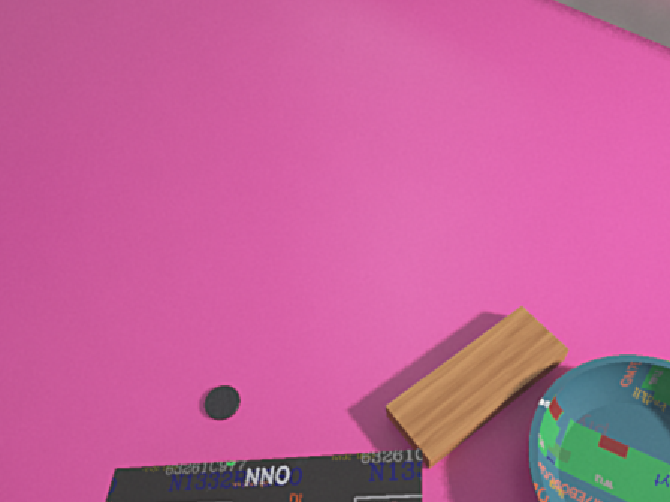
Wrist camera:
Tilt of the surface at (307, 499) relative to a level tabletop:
16 degrees
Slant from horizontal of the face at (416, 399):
0 degrees
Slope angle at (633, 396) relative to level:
41 degrees
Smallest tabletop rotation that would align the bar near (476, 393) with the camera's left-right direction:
35 degrees
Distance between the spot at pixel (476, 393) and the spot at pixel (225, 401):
12.6cm
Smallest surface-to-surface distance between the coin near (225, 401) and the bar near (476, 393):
7.4cm
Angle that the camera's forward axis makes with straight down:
37 degrees
